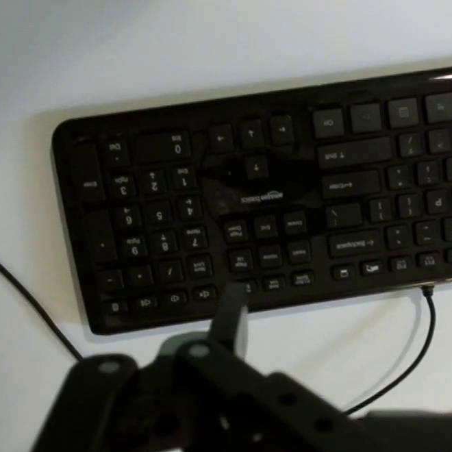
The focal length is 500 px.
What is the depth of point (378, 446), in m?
0.076
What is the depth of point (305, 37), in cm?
31.7
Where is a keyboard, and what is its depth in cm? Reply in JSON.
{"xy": [370, 185], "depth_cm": 32.0}
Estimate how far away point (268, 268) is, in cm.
32.5
